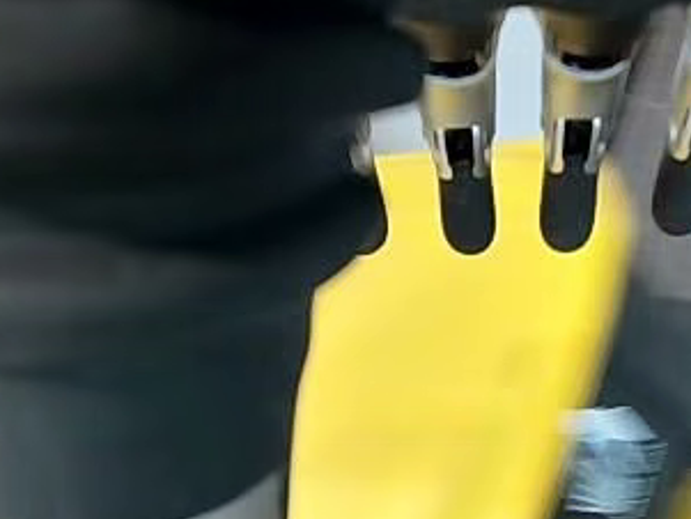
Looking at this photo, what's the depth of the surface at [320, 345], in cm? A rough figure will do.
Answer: 59 centimetres
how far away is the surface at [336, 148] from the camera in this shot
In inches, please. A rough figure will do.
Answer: 3 inches
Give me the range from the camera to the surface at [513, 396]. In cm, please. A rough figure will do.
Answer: 41 centimetres
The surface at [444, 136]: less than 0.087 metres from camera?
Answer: no
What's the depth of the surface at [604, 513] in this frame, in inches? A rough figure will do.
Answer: 18 inches
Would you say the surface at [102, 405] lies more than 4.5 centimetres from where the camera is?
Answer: yes
